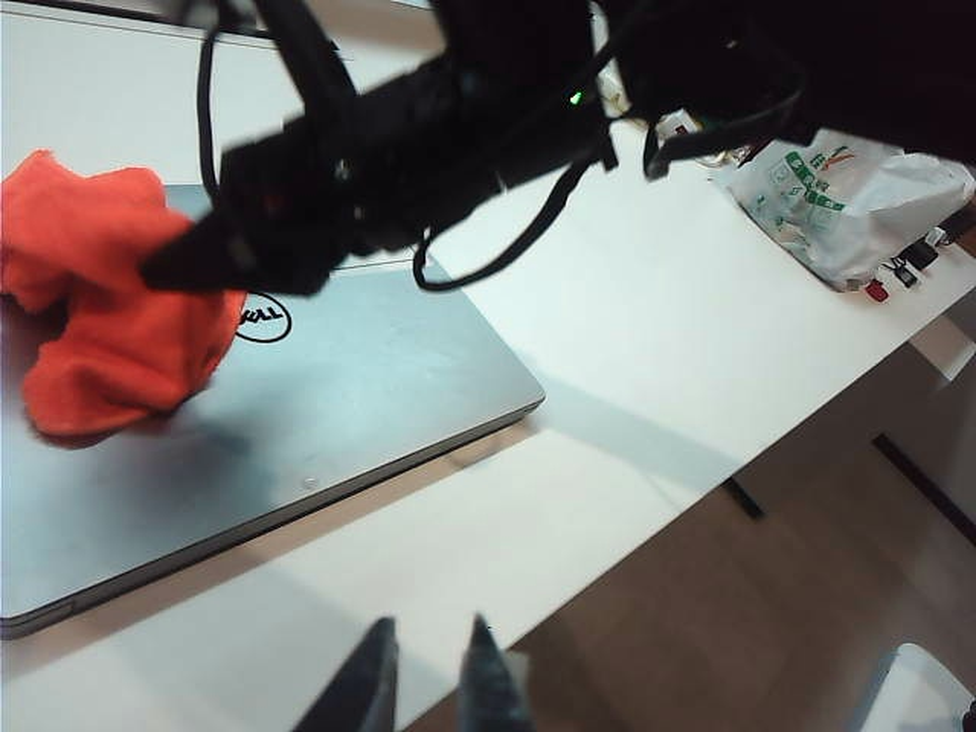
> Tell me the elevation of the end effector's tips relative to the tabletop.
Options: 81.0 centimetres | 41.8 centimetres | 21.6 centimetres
21.6 centimetres
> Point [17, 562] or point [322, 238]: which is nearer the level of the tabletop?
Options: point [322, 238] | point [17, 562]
point [17, 562]
